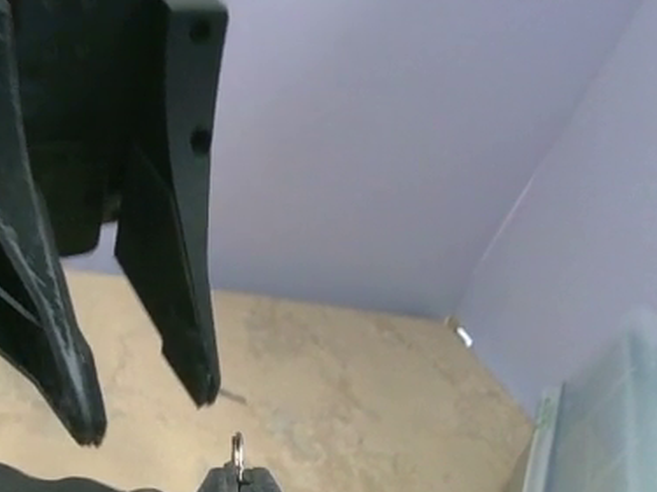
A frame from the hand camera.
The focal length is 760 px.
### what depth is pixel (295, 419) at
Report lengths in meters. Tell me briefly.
Estimated at 0.695 m.

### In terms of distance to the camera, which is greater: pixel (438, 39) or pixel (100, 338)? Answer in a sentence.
Pixel (438, 39) is further away.

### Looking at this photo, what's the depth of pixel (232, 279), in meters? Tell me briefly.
Somewhere near 0.893 m.

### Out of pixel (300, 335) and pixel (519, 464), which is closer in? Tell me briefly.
Looks like pixel (519, 464).

